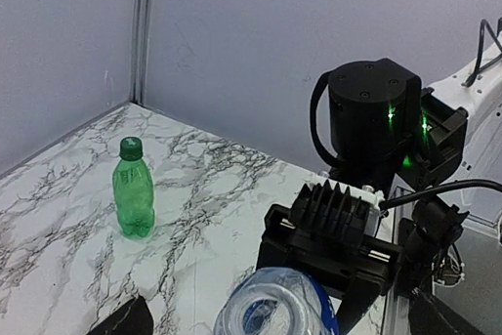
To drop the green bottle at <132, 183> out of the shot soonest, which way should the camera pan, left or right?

right

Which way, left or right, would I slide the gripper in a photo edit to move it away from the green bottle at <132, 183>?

right

